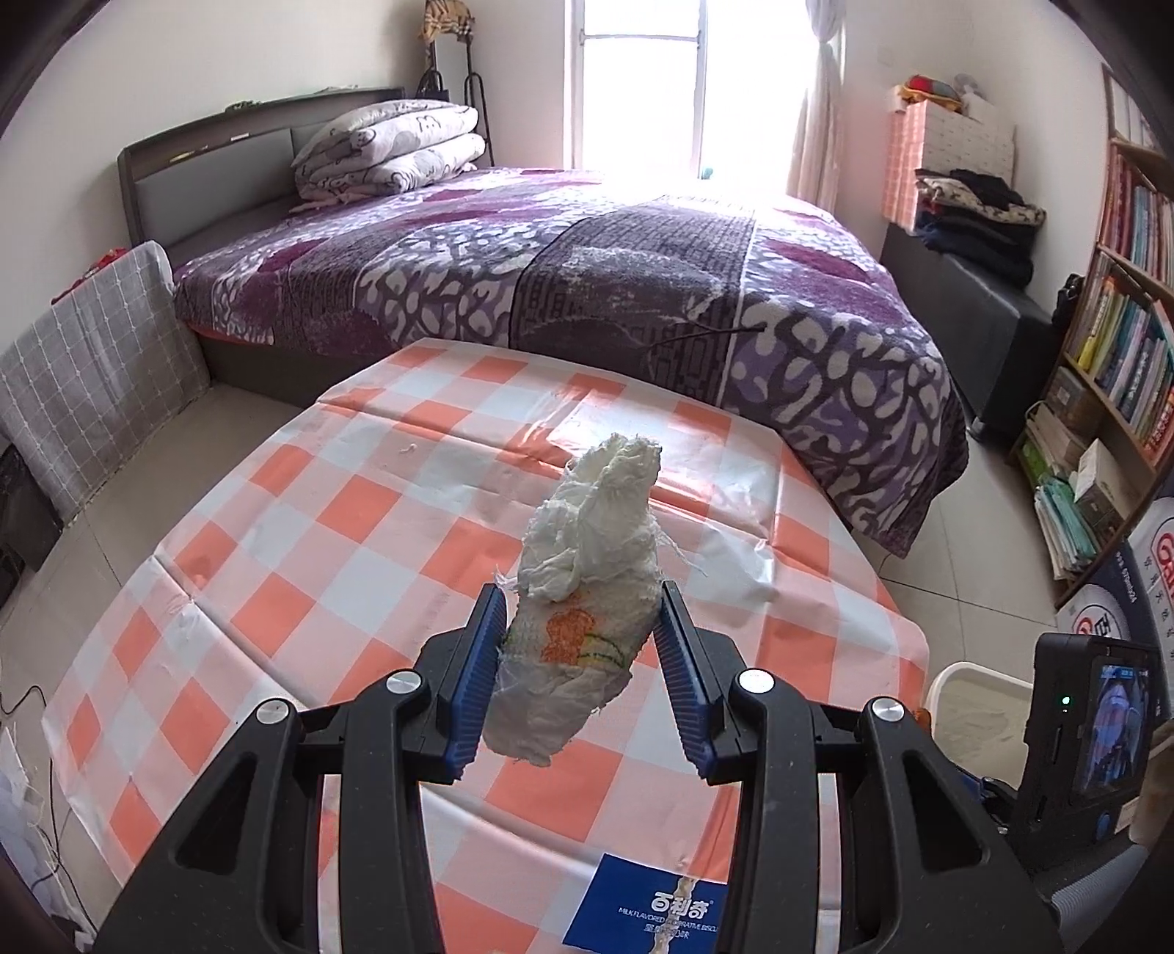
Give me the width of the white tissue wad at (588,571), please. Probably around 34 millimeters.
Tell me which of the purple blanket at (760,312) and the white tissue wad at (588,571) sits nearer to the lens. The white tissue wad sits closer.
